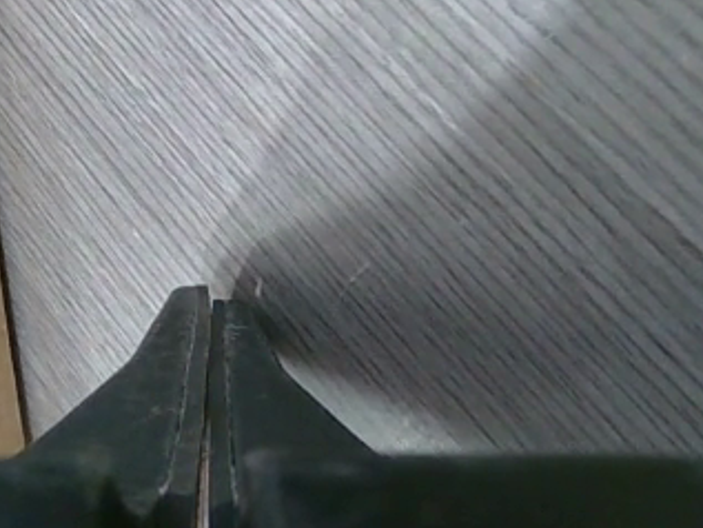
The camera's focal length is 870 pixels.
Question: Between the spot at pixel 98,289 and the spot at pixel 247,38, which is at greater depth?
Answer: The spot at pixel 98,289

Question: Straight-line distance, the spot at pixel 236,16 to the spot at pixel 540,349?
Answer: 6.0cm

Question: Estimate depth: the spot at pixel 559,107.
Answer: 9.5cm

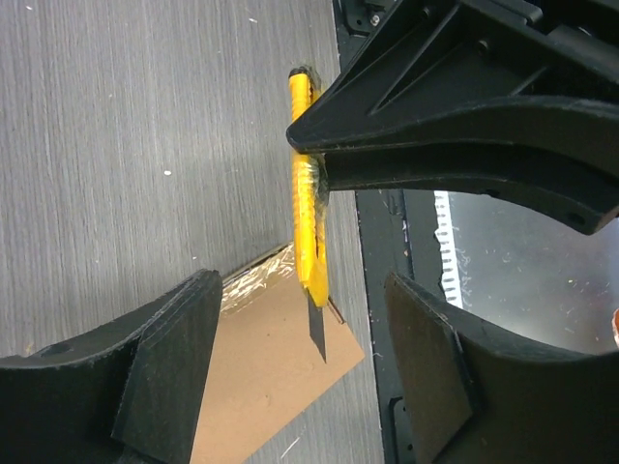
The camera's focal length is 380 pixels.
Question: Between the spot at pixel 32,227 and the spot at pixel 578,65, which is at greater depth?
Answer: The spot at pixel 32,227

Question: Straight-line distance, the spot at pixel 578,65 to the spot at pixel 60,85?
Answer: 36.5cm

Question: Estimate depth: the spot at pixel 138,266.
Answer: 32.5cm

